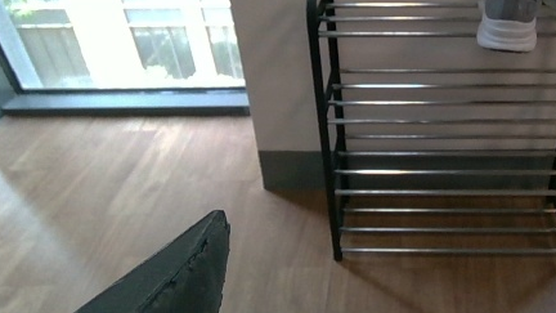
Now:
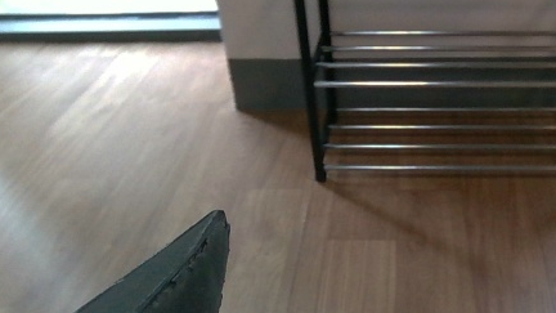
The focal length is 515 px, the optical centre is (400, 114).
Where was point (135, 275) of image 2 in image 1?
on the gripper
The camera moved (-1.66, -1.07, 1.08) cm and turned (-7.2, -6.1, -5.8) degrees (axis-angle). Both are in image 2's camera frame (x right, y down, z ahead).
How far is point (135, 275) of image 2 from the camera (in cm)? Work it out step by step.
In image 1: it moves with the camera, so can't triangulate
Depth by eye ≈ 7.8 cm
